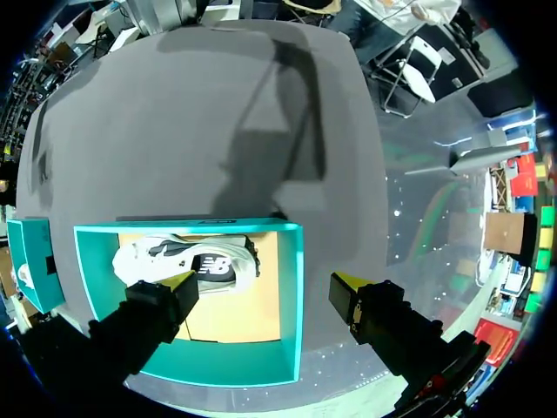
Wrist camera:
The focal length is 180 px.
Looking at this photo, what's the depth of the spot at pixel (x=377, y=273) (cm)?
That's 39.7 centimetres.
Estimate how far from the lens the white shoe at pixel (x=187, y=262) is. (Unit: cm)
Depth: 23.7 centimetres.
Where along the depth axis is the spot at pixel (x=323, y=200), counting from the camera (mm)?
I'd say 372 millimetres.
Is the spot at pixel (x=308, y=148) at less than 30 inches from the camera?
yep
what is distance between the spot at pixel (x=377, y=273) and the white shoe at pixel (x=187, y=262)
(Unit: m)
About 0.430 metres apart.
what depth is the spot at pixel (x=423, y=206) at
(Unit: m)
Somewhere near 1.341 metres.
